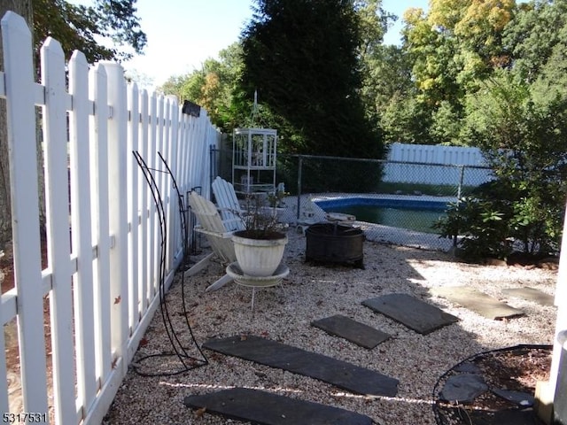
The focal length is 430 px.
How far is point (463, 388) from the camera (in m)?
2.520
